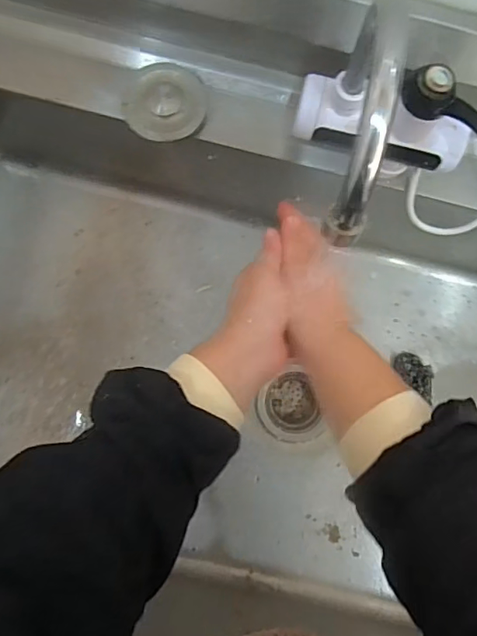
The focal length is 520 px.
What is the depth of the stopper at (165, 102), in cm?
54.1
